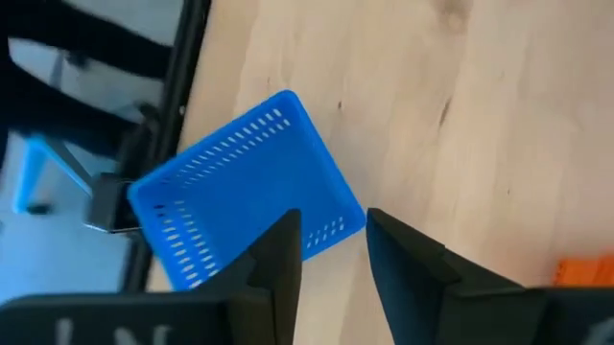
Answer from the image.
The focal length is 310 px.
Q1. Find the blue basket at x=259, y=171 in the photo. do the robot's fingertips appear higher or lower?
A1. lower

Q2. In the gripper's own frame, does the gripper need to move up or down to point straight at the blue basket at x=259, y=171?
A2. down

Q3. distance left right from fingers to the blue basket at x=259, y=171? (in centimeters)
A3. 5.4 left

